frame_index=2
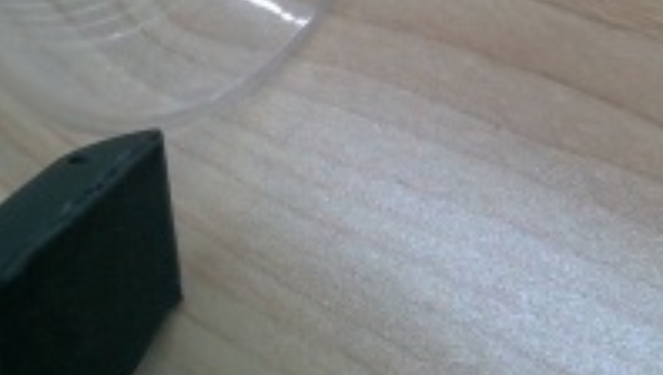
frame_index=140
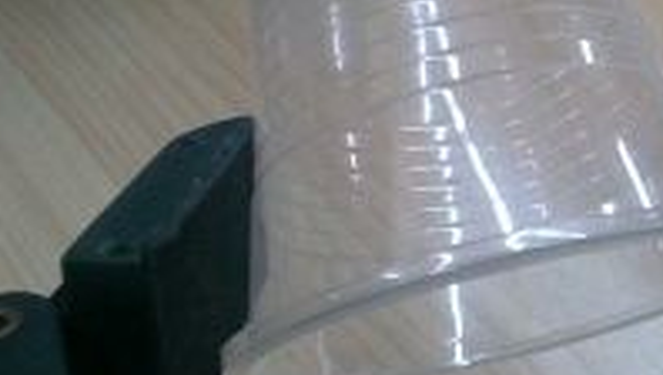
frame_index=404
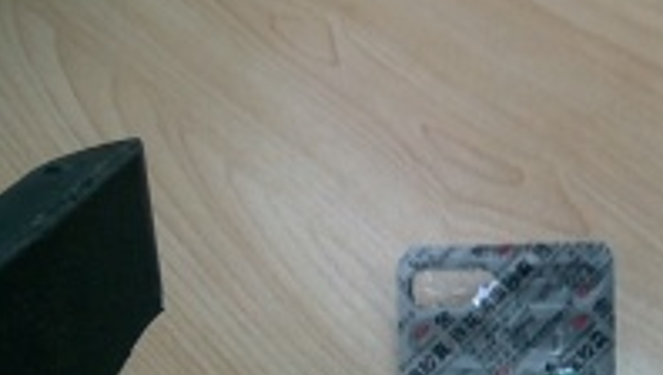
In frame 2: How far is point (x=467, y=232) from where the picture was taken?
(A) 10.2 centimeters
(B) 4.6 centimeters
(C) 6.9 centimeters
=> A
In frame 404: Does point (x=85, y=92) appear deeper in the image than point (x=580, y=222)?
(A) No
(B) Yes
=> B
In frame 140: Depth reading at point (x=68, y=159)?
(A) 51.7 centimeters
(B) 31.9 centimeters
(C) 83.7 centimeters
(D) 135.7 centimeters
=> B
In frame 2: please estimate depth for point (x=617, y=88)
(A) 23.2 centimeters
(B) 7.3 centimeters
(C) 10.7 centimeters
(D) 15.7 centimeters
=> C
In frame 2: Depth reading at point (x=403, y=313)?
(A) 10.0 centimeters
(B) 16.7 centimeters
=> A
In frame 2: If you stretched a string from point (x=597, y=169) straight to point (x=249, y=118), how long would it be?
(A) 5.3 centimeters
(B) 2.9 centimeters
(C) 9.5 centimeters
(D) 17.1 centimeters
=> A
